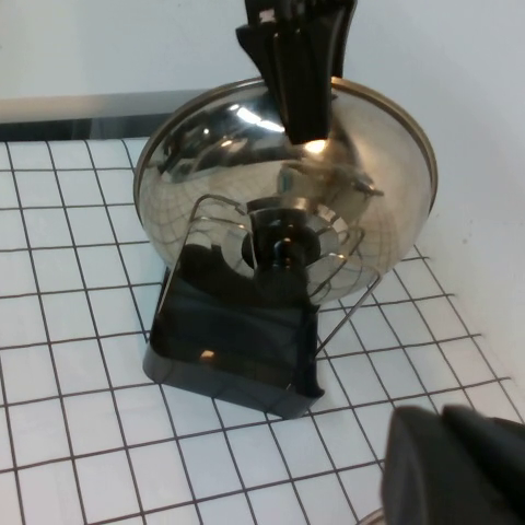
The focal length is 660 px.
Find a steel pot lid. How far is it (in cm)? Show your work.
Pixel: (361, 186)
Edges: (147, 144), (427, 216)
Apparent span = sqrt((427 - 147)^2 + (216 - 144)^2) = 289 px
Physical span: about 19.1 cm
Distance = focal length * physical span / apparent span = 660 * 19.1 / 289 = 43.6 cm
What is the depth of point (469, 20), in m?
0.629
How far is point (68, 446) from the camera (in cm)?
48.7
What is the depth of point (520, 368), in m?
0.635
